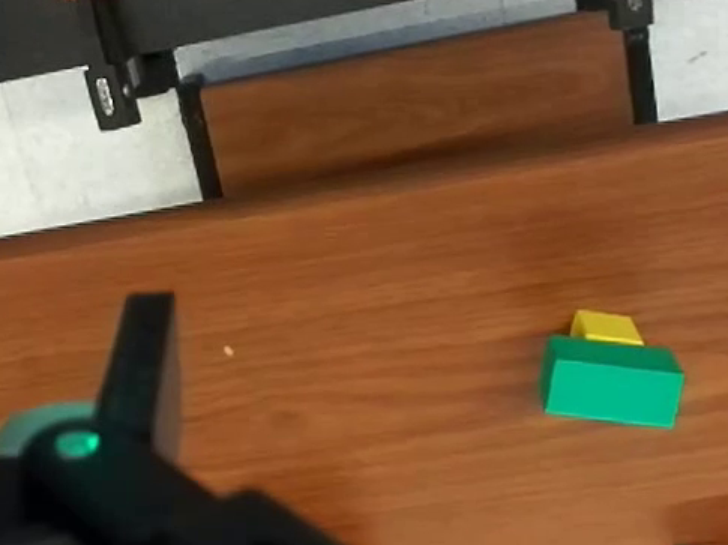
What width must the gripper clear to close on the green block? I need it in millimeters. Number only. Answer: 36
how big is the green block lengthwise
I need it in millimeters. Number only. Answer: 64
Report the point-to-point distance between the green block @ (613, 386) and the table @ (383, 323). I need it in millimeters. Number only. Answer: 125
